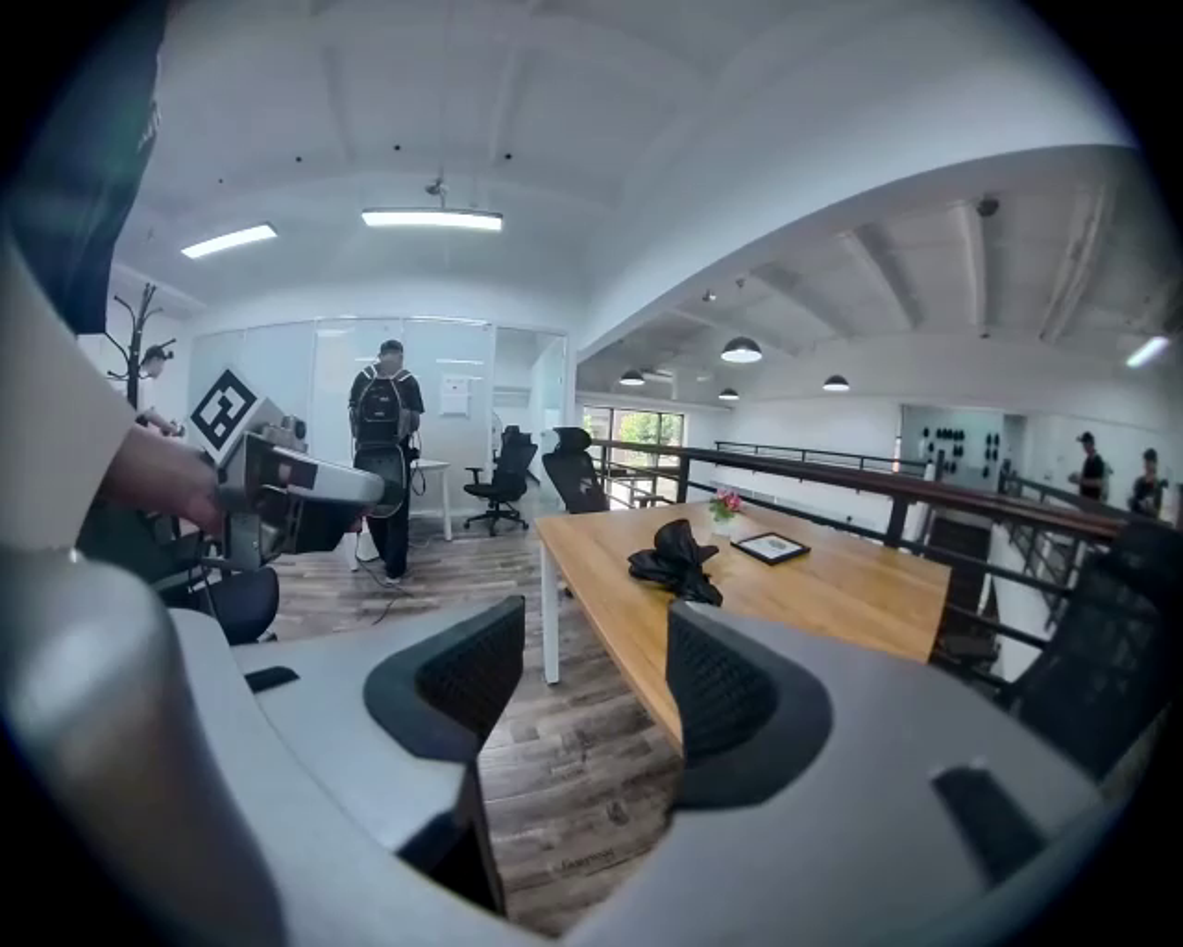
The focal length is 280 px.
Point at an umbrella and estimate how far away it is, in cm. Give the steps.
Position in the image: (675, 563)
Edge pixels: (669, 592), (693, 537)
Apparent size = sqrt((693 - 669)**2 + (592 - 537)**2) = 60 px
Real size ~ 11.8 cm
Depth = focal length * real size / apparent size = 280 * 11.8 / 60 = 55.1 cm
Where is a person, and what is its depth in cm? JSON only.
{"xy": [390, 541], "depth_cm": 162.3}
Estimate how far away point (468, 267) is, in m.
2.791
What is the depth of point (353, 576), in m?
1.621
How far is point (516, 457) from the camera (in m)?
3.229
